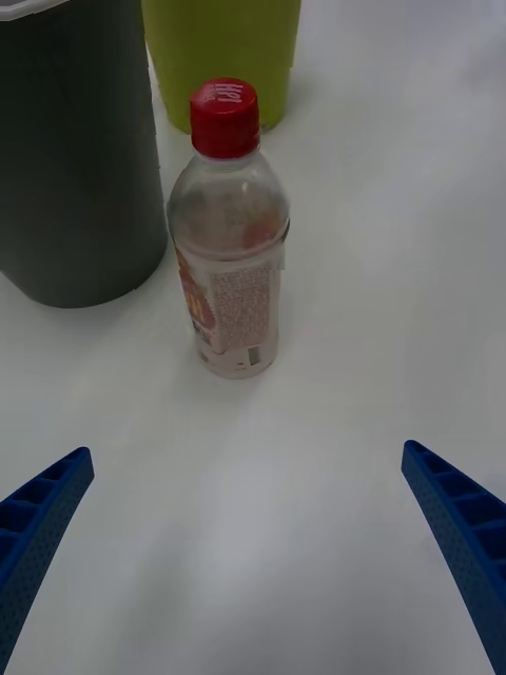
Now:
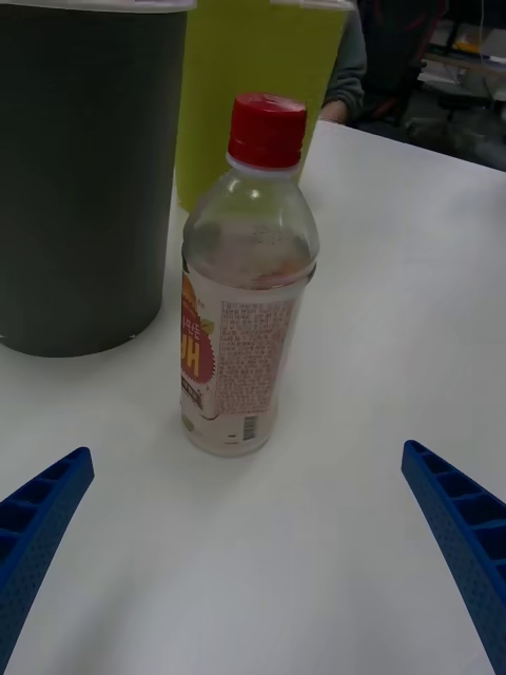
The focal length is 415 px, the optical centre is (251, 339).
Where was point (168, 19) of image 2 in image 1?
out of view
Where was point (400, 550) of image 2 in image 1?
[384, 438]
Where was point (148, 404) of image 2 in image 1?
[168, 340]
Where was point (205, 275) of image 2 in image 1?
[191, 252]
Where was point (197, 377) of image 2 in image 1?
[203, 323]
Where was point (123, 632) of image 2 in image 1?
[176, 514]
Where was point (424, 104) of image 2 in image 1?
out of view
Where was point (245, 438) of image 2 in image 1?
[251, 363]
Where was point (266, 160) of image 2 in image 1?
[226, 153]
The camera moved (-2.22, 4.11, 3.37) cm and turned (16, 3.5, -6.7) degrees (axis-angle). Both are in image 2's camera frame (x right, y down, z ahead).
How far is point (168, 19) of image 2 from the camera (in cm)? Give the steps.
In image 1: out of view, so can't triangulate
Depth ≈ 21.4 cm
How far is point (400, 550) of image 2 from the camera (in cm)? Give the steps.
In image 1: (384, 438)
Lens distortion: small
Corrected for the turn = (384, 438) rotated by (-16, -3.5, 6.7) degrees = (350, 585)
Shift in x = 350 - 400 = -50 px
Pixels from centre = 350 - 251 = 99 px
Depth = (focal length × move right - pixels from centre × move ahead) / shift = (415 × (-2.22) - 99 × 3.37) / (-50) = (-921.3 - 333.63) / (-50) = -1254.93 / (-50) = 25.1 cm
